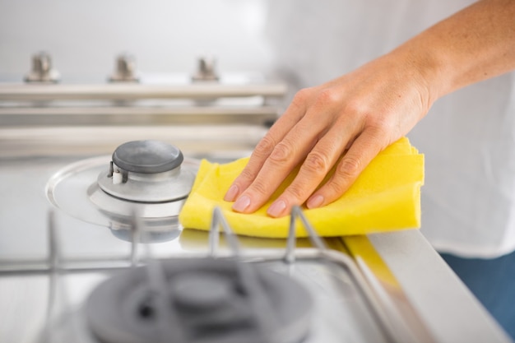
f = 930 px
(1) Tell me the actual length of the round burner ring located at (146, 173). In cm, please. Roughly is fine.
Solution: 7
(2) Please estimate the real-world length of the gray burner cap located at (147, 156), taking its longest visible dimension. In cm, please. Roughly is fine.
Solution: 5
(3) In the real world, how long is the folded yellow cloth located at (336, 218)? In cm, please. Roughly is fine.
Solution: 16
